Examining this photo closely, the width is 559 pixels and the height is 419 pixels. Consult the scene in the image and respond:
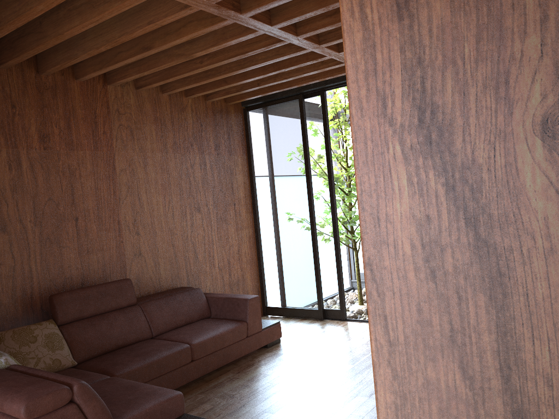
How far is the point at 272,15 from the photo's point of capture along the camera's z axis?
292 cm

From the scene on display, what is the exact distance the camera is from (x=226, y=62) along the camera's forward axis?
358 centimetres

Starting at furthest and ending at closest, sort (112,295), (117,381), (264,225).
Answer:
(264,225)
(112,295)
(117,381)

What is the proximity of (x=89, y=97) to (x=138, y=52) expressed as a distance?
782 millimetres

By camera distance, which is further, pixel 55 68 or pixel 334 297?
pixel 334 297

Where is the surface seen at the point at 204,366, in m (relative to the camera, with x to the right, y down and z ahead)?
(-0.59, 1.11, 3.48)

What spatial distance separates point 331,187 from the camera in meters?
4.74

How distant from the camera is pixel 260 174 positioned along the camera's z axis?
205 inches

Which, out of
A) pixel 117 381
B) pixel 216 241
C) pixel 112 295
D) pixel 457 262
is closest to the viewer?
pixel 457 262

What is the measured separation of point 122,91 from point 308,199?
1.99m

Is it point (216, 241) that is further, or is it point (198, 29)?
point (216, 241)

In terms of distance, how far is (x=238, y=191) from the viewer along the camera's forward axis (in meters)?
5.11

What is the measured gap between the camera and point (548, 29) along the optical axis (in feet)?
0.78

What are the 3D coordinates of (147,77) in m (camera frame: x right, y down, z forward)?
(-1.17, -1.12, 4.03)

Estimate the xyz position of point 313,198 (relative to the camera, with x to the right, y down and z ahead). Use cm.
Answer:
(26, -13, 485)

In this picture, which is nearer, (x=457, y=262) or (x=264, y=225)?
(x=457, y=262)

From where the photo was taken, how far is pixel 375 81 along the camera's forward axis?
0.95ft

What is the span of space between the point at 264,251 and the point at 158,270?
137cm

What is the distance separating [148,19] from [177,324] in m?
2.26

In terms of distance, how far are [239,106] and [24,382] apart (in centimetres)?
369

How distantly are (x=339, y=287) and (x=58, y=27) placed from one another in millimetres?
3252

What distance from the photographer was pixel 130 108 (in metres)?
4.06

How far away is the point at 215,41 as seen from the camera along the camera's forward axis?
320 centimetres
